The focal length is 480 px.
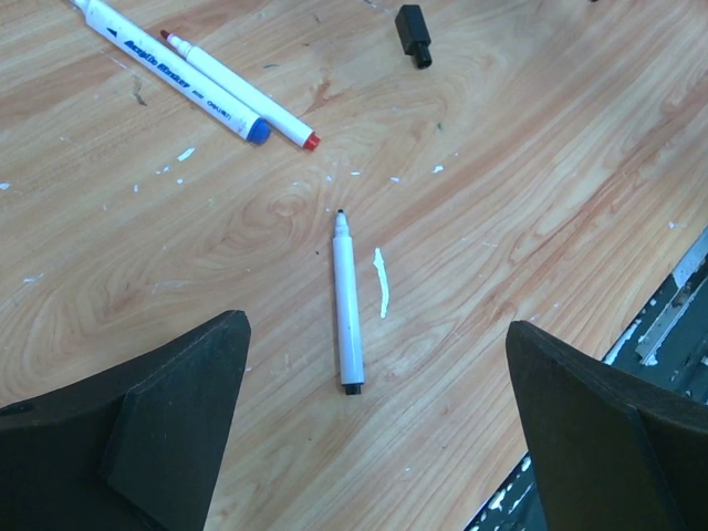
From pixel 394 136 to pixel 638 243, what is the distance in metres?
0.164

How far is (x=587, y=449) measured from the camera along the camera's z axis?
8.9 cm

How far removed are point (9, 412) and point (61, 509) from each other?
0.064ft

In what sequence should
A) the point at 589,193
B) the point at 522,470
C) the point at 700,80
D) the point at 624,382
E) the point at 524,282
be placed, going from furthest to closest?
the point at 700,80, the point at 589,193, the point at 524,282, the point at 522,470, the point at 624,382

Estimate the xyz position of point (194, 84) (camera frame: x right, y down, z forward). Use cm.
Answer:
(-7.1, -8.1, 21.8)

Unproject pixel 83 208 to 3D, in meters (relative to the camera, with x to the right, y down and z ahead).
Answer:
(-0.111, -0.023, 0.201)

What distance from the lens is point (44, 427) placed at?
63mm

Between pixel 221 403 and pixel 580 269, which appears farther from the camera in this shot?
pixel 580 269

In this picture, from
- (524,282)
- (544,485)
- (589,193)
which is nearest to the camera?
(544,485)

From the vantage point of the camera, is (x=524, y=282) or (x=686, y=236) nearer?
(x=524, y=282)

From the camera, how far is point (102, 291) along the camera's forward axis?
19.6 cm

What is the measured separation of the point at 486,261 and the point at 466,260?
0.038 ft

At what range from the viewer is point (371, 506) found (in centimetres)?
20.3

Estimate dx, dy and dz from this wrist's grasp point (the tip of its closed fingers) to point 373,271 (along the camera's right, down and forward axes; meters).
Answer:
(0.003, -0.017, 0.080)

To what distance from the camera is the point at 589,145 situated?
0.289 metres

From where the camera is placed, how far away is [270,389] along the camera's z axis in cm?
20.3

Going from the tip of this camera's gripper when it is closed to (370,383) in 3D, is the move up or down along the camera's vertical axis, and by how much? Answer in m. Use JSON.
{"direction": "down", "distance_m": 0.033}

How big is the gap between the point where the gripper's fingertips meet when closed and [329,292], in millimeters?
74

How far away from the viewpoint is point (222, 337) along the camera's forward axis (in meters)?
0.128

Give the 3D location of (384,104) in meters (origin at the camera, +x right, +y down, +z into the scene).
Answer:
(0.017, -0.086, 0.254)

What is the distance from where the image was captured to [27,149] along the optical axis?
0.201 m

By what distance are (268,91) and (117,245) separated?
102 millimetres

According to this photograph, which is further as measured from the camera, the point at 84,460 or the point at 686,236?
the point at 686,236

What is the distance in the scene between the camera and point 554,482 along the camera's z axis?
105mm

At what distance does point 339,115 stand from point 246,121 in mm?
50

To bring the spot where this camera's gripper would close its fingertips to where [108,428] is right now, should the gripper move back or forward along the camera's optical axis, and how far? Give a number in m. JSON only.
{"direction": "back", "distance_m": 0.072}

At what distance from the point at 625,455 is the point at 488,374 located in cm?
16.0
